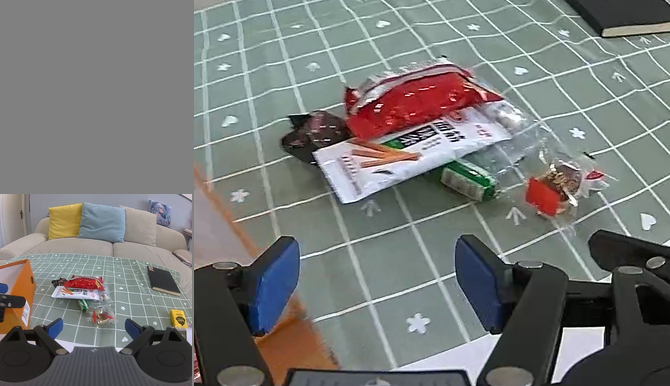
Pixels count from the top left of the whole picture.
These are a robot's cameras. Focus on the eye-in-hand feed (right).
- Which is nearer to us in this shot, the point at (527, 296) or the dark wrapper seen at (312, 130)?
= point at (527, 296)
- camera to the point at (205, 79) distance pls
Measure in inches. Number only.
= 17.2
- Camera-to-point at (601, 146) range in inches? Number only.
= 14.6
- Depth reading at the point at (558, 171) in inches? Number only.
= 12.4
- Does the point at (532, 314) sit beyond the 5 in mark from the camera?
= No
